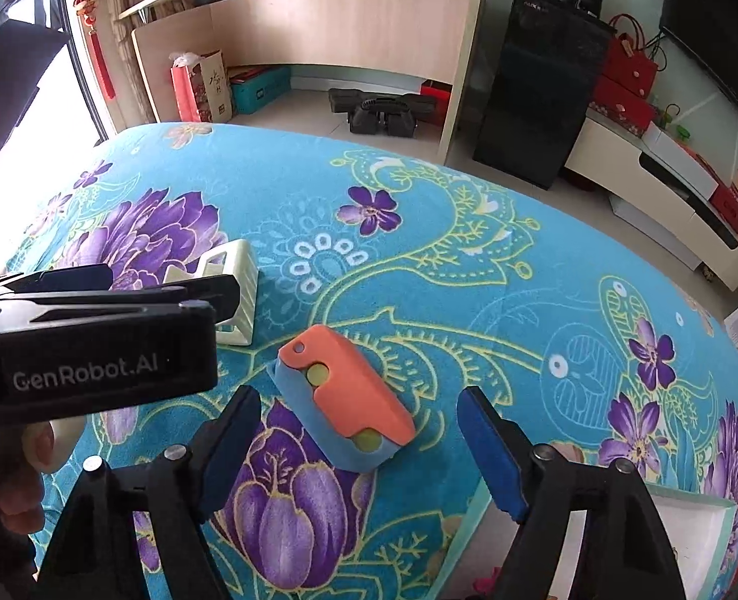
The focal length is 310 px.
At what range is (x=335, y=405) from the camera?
0.424ft

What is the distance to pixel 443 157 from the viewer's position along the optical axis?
0.819m

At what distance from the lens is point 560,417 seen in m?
0.144

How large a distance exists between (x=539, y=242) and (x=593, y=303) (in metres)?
0.062

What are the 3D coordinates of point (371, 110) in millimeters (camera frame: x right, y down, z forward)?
(12, -565, 794)

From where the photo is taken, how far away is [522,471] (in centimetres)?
6.7

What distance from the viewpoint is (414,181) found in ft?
0.741

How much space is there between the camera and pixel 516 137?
893 mm

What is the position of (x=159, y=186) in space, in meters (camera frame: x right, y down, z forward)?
(-0.198, -0.110, 0.231)

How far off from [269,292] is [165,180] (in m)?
0.188

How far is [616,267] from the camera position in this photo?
202 mm

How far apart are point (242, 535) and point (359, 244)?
0.591ft

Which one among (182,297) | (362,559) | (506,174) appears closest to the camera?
(182,297)

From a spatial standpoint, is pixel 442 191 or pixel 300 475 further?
pixel 442 191

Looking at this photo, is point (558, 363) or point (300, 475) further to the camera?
point (558, 363)

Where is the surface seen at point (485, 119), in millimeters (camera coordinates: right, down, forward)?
(412, -635, 897)

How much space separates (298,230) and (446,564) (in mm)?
207

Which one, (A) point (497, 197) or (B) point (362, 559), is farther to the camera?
(A) point (497, 197)

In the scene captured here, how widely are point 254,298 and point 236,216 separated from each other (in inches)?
3.13

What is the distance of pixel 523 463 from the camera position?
6.9 centimetres

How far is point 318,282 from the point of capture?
0.179 m

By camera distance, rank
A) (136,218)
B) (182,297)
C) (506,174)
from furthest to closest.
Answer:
(506,174), (136,218), (182,297)

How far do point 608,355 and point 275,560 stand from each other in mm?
233
